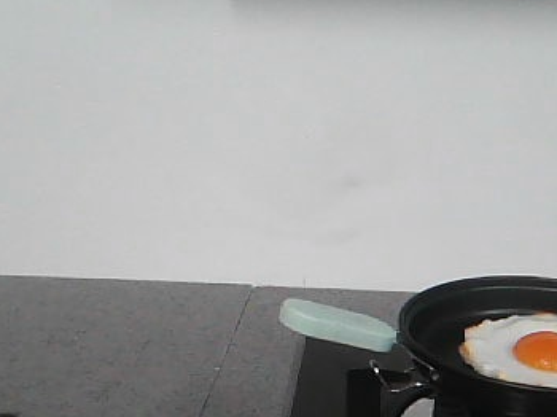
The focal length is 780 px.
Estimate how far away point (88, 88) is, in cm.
67.3
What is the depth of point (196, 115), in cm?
68.1
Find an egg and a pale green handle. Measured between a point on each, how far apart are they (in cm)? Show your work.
Egg: at (543, 349), depth ≈ 45.9 cm
Pale green handle: at (325, 322), depth ≈ 39.8 cm
Difference across the image ≈ 12.8 cm
Depth difference = 45.9 - 39.8 = 6.1 cm
Straight-line distance = √(difference across the image² + depth difference²) = √(12.8² + 6.1²) = 14.2 cm
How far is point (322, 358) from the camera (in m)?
0.612
